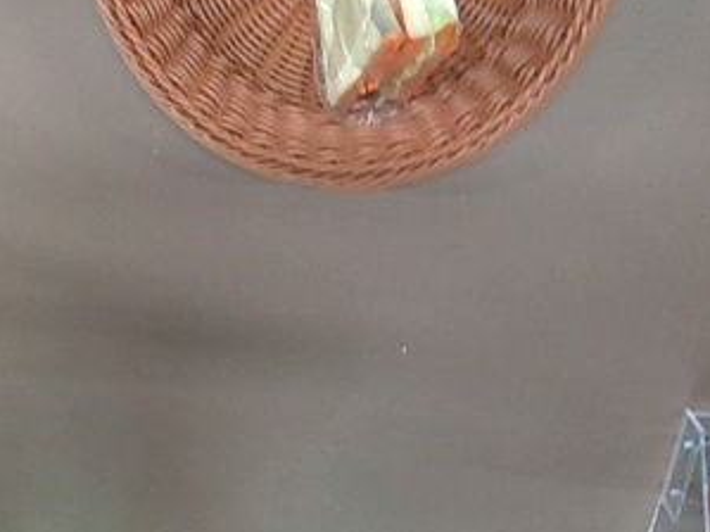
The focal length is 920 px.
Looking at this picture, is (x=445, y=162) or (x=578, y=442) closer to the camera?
(x=445, y=162)

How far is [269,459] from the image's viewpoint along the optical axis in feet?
2.26

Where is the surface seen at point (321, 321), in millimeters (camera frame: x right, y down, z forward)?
(-24, 40, 650)

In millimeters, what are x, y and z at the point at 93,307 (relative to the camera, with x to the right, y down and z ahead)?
(-187, 30, 645)

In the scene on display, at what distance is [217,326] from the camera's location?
650 millimetres

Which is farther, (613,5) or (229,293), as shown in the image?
(229,293)

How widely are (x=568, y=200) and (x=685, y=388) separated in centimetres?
16.6

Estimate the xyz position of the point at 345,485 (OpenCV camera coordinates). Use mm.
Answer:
(-8, 169, 695)

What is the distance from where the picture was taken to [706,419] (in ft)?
2.21

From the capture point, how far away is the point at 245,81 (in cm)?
57.6

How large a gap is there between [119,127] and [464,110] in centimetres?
22.0

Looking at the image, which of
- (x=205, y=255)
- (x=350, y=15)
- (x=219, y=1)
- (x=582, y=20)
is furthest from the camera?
(x=205, y=255)

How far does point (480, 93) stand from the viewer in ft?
1.86

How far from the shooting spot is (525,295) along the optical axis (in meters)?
0.64

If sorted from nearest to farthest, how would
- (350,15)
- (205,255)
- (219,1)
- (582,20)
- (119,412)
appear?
1. (350,15)
2. (582,20)
3. (219,1)
4. (205,255)
5. (119,412)

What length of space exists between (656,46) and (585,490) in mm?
317

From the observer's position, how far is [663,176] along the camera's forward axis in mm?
615

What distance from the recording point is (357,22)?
0.48 meters

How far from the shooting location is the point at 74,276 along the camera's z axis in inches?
25.10

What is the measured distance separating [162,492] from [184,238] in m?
0.21

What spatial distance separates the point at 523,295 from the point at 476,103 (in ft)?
0.48

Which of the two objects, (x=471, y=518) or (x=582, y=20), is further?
(x=471, y=518)

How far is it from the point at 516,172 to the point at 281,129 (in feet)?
0.51
